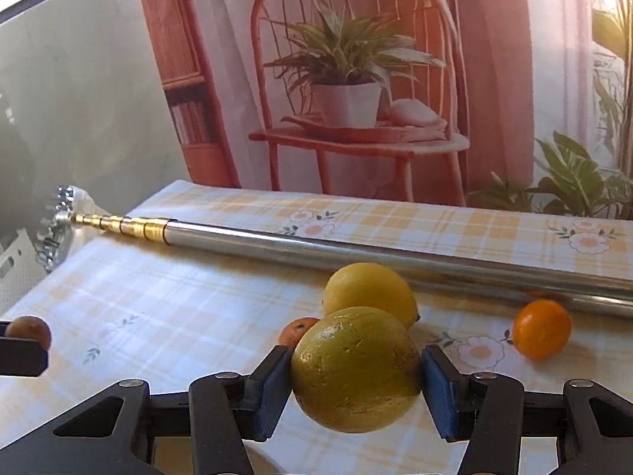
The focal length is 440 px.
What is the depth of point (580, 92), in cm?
56.8
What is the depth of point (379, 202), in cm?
50.2
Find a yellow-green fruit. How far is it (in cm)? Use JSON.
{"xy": [355, 363], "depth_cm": 12.0}
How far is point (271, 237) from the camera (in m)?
0.400
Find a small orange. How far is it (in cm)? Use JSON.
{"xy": [541, 328], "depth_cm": 25.5}
